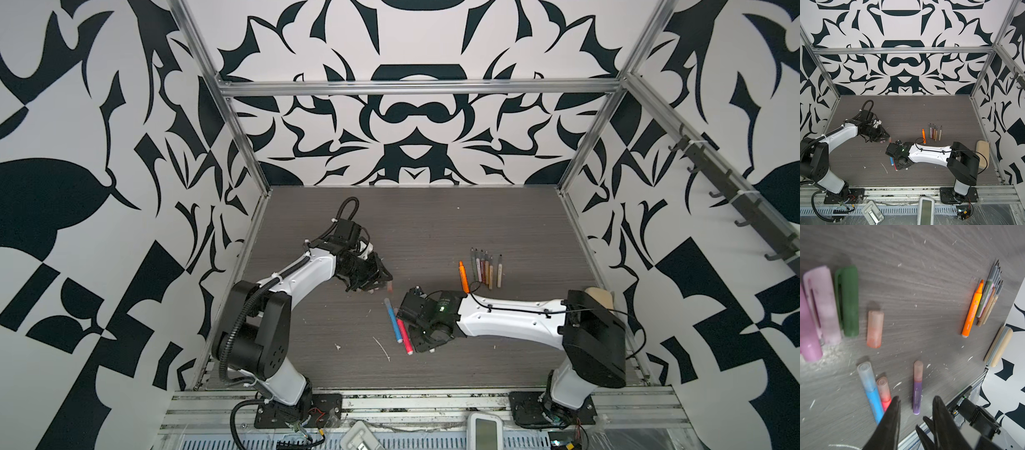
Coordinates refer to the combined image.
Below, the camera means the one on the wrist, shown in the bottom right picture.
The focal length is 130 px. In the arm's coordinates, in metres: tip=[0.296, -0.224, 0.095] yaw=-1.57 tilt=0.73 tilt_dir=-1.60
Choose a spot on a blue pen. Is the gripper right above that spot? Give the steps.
Blue pen: at (873, 395)
Where the gripper would land: (867, 351)
Error right in the picture ~ -0.007 m (as if seen from straight overhead; perspective puts the point's pixel right of the landing spot)
Error up in the picture ~ -0.056 m
Picture right, in the arm's axes = (cos(yaw), sin(yaw)) = (cos(-1.57), sin(-1.57)) = (0.001, -1.000)
Picture up, in the arm's axes = (-sin(yaw), cos(yaw)) = (1.000, 0.001)
Move = error right * picture right + error up * picture up = -0.007 * (0.001, -1.000) + (-0.056) * (1.000, 0.001) = (-0.056, 0.007) m
New position = tip + move = (0.296, -0.224) + (-0.056, 0.007) = (0.240, -0.217) m
Distance to move = sqrt((-0.056)**2 + 0.007**2) = 0.056 m
Lined up (within 0.02 m)? 0.056 >= 0.02, so no
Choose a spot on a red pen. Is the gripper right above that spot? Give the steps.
Red pen: at (885, 397)
Where the gripper would land: (867, 351)
Error right in the picture ~ 0.009 m
Error up in the picture ~ -0.076 m
Picture right, in the arm's axes = (cos(yaw), sin(yaw)) = (cos(-1.57), sin(-1.57)) = (0.001, -1.000)
Picture up, in the arm's axes = (-sin(yaw), cos(yaw)) = (1.000, 0.001)
Move = error right * picture right + error up * picture up = 0.009 * (0.001, -1.000) + (-0.076) * (1.000, 0.001) = (-0.076, -0.009) m
New position = tip + move = (0.296, -0.224) + (-0.076, -0.009) = (0.220, -0.233) m
Distance to move = sqrt((-0.076)**2 + (-0.009)**2) = 0.077 m
Lined up (within 0.02 m)? 0.077 >= 0.02, so no
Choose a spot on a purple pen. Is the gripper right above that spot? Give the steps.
Purple pen: at (917, 392)
Where the gripper would land: (867, 351)
Error right in the picture ~ 0.075 m
Error up in the picture ~ -0.123 m
Picture right, in the arm's axes = (cos(yaw), sin(yaw)) = (cos(-1.57), sin(-1.57)) = (0.001, -1.000)
Picture up, in the arm's axes = (-sin(yaw), cos(yaw)) = (1.000, 0.001)
Move = error right * picture right + error up * picture up = 0.075 * (0.001, -1.000) + (-0.123) * (1.000, 0.001) = (-0.123, -0.075) m
New position = tip + move = (0.296, -0.224) + (-0.123, -0.075) = (0.173, -0.299) m
Distance to move = sqrt((-0.123)**2 + (-0.075)**2) = 0.144 m
Lined up (within 0.02 m)? 0.144 >= 0.02, so no
